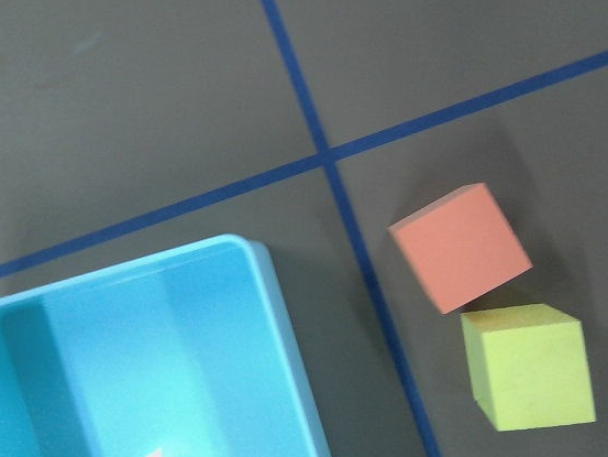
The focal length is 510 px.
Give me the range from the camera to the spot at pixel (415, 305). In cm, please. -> 39 cm.
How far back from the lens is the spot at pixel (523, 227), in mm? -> 383 mm.
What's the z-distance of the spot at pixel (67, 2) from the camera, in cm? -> 40 cm.
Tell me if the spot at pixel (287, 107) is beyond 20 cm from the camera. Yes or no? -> Yes.
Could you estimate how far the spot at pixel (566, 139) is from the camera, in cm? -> 38 cm.
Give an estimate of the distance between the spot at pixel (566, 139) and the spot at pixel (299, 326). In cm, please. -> 25 cm.
